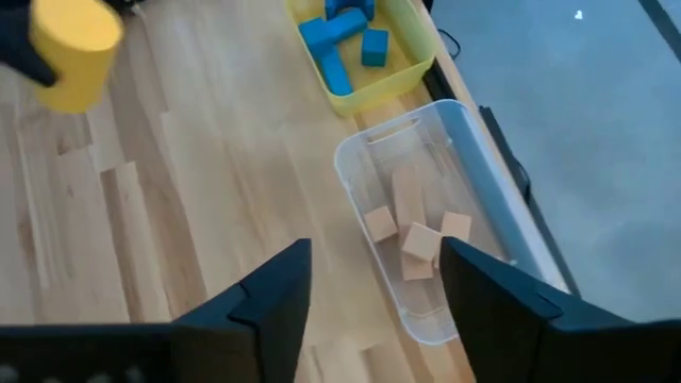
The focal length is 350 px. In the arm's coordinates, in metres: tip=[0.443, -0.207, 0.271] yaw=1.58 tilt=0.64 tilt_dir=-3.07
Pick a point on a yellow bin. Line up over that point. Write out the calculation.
Yellow bin: at (410, 48)
Spot straight below the gripper: (368, 279)
Offset right in the image ~ 0.053 m
Offset up in the image ~ 0.270 m
Image right, in the arm's axes = (cos(yaw), sin(yaw)) = (cos(1.58), sin(1.58)) = (-0.009, 1.000)
Image up, in the arm's axes = (-sin(yaw), cos(yaw)) = (-1.000, -0.009)
Move = offset right * image right + offset up * image up = 0.053 * (-0.009, 1.000) + 0.270 * (-1.000, -0.009) = (-0.270, 0.051) m
Goal = tip + move = (0.443, -0.207) + (-0.270, 0.051) = (0.173, -0.156) m
Length of the move = sqrt((-0.270)**2 + 0.051**2) = 0.275 m
Lined up already (within 0.02 m)? 0.275 >= 0.02, so no
